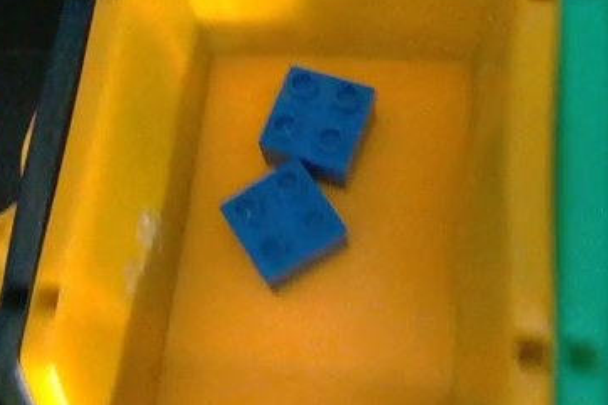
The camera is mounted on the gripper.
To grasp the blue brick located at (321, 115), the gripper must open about 3.3 centimeters.
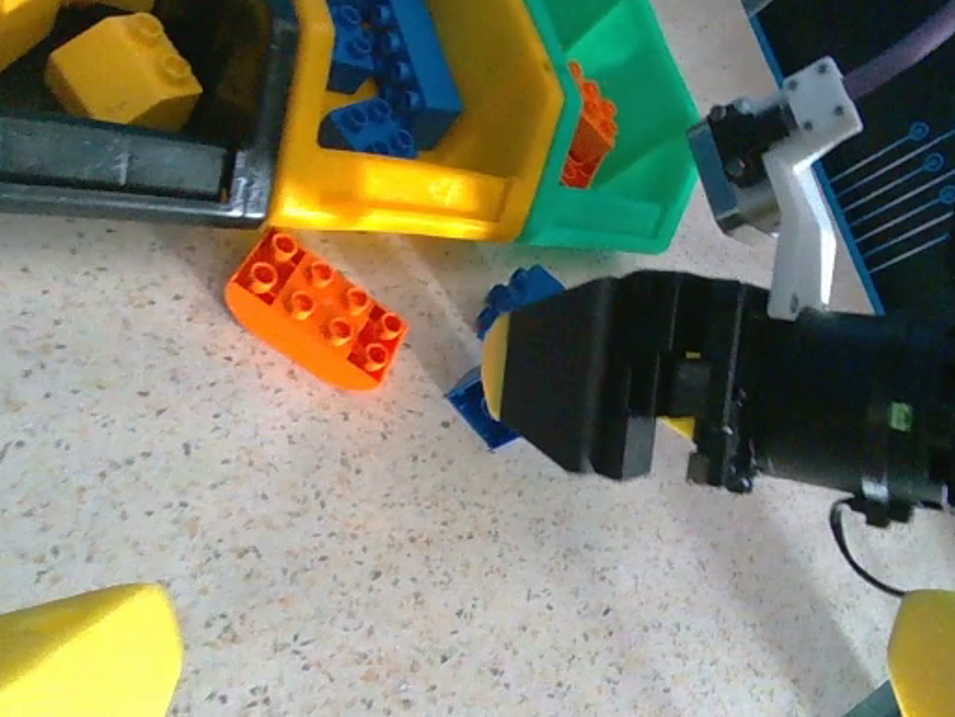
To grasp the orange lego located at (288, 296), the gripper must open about 3.5 centimeters.
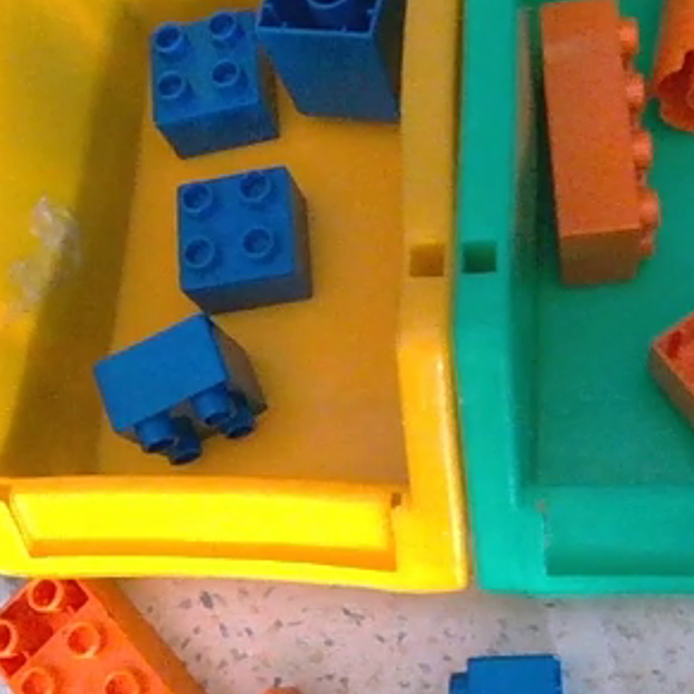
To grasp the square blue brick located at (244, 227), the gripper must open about 3.4 centimeters.
